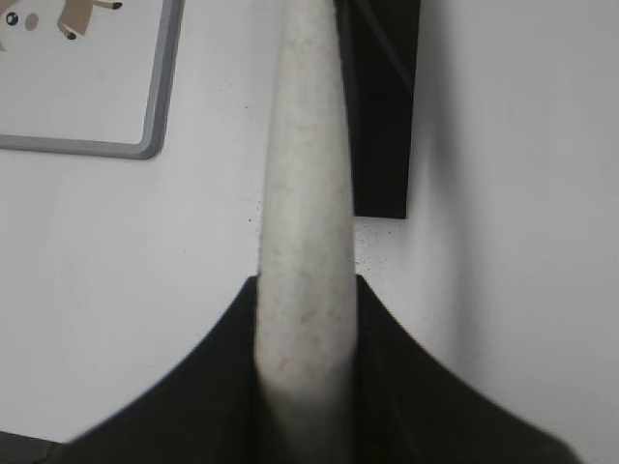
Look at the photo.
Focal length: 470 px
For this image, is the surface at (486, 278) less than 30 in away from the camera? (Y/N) Y
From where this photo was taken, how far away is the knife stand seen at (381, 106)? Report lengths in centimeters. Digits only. 29.0
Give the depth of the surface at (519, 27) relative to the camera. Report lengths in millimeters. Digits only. 288
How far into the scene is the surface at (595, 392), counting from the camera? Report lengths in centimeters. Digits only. 25.9
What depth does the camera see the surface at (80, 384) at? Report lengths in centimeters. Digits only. 31.1
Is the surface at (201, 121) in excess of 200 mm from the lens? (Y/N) Y
